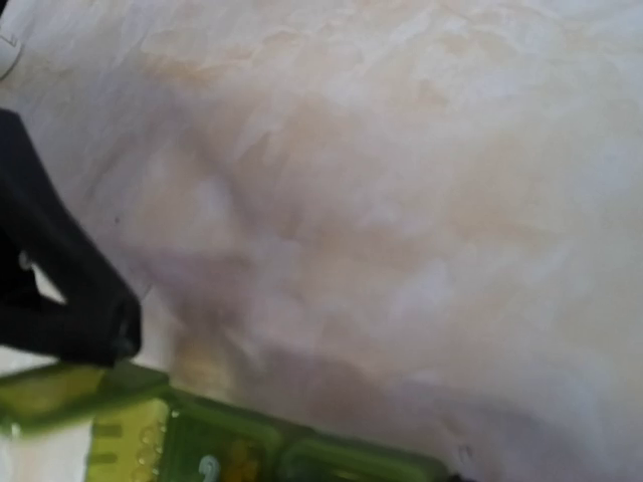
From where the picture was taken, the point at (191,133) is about 0.178 metres away.
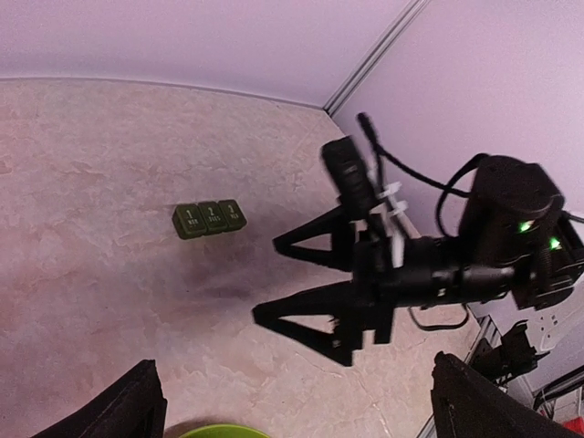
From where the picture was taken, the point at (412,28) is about 0.730 metres away.
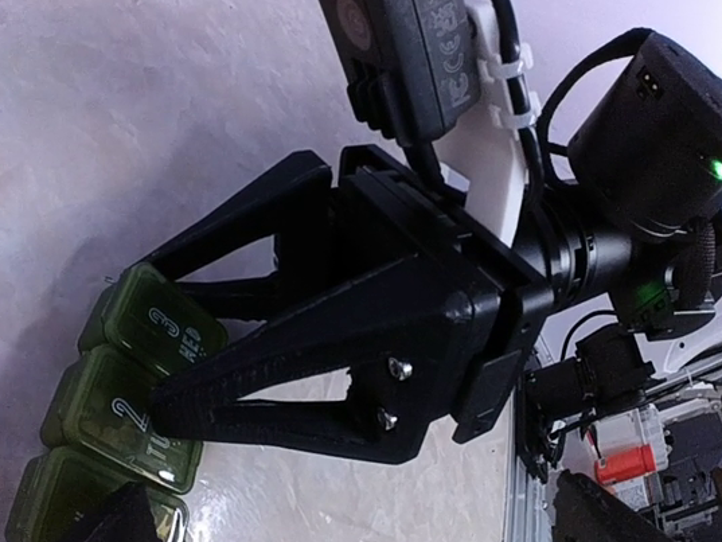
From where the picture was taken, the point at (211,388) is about 0.104 metres away.
